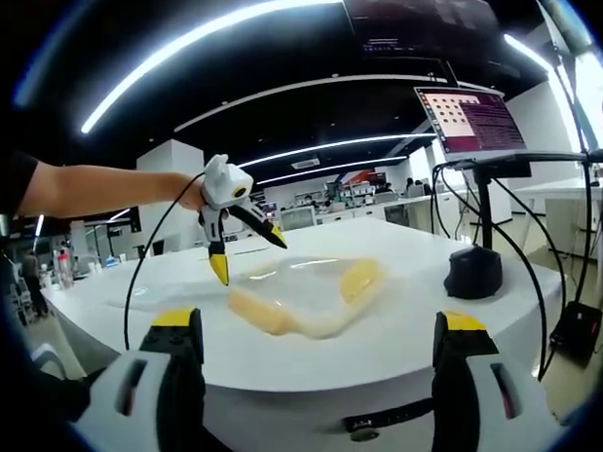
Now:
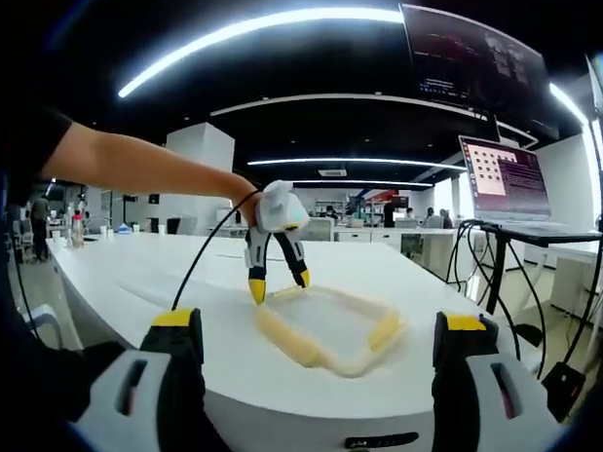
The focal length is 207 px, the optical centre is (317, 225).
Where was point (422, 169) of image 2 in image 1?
[393, 143]
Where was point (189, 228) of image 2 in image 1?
[174, 245]
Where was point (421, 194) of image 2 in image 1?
[397, 167]
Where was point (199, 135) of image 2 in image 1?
[166, 154]
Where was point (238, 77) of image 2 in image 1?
[194, 88]
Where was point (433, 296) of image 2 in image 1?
[420, 245]
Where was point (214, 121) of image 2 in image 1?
[179, 136]
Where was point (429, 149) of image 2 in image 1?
[396, 122]
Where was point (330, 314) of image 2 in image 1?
[306, 281]
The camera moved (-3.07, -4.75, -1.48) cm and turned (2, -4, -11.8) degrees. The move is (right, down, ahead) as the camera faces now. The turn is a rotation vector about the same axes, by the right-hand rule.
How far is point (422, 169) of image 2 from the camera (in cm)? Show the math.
Same point in image 1: (393, 143)
Lens distortion: too large to triangulate
Depth by eye ≈ 509.4 cm
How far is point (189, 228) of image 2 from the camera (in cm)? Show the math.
Same point in image 1: (174, 245)
Lens distortion: too large to triangulate
Depth by eye ≈ 201.1 cm
